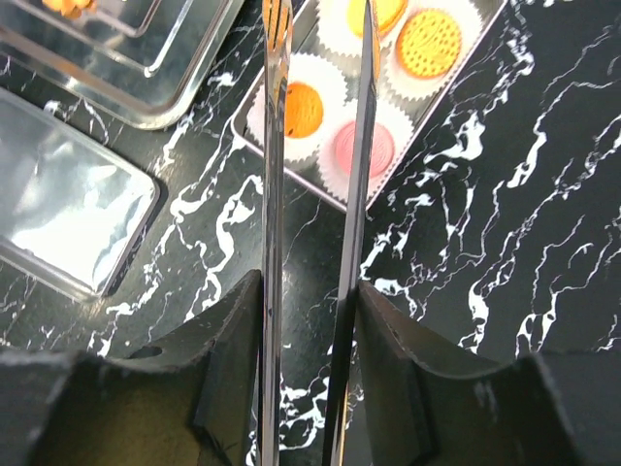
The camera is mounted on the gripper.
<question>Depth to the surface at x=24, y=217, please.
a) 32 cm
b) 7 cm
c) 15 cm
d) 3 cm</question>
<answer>a</answer>
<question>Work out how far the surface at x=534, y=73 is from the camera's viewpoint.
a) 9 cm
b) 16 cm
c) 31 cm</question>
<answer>c</answer>
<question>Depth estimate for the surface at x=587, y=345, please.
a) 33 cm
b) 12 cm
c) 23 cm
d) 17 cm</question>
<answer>a</answer>
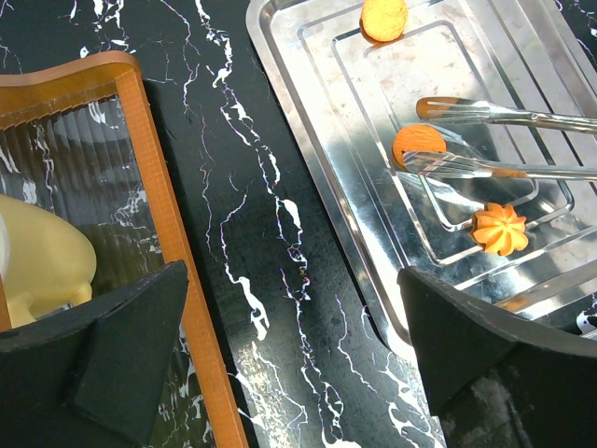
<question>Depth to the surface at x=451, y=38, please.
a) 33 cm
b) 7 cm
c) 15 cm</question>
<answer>a</answer>
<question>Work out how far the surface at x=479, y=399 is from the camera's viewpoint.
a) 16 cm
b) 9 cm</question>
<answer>b</answer>
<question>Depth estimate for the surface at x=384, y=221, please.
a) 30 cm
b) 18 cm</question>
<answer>a</answer>
